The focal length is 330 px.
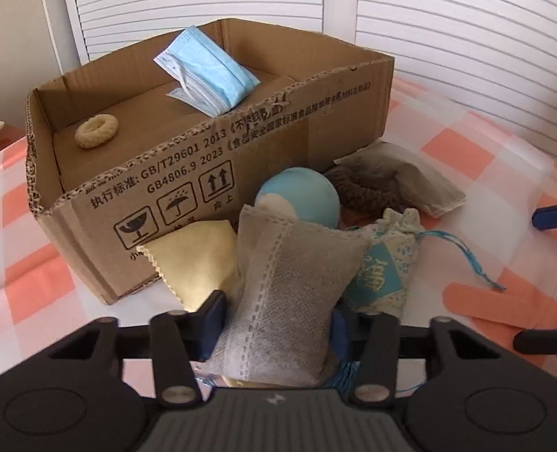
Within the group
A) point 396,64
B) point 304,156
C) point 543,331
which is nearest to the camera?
point 543,331

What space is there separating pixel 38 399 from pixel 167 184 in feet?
0.378

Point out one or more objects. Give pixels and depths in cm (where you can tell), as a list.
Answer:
- blue face mask (209, 70): 26.1 cm
- grey mesh sachet (288, 290)
- dark knitted ring (363, 189)
- blue plush ball (301, 193): 16.6 cm
- cardboard box (262, 171): 18.9 cm
- yellow cloth (196, 264): 16.0 cm

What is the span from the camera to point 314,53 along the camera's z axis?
277mm

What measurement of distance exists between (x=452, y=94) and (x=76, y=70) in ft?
1.617

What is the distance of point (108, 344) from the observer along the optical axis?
0.076 meters

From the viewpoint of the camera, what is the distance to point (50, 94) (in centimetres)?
26.1

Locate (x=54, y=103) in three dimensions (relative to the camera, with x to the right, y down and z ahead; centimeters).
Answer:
(-23.6, -12.9, 26.9)

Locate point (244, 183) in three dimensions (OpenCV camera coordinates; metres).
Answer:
(-0.019, -0.024, 0.185)

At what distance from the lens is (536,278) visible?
0.166 meters

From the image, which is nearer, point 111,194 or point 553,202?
point 111,194

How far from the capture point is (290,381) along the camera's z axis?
12.9 centimetres

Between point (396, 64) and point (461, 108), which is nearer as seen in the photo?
point (461, 108)

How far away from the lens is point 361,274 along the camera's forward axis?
6.13 inches

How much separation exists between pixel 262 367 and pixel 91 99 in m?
0.327

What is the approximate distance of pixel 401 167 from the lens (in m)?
0.214

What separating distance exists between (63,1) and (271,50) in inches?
31.03

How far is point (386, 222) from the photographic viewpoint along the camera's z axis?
18.1 centimetres
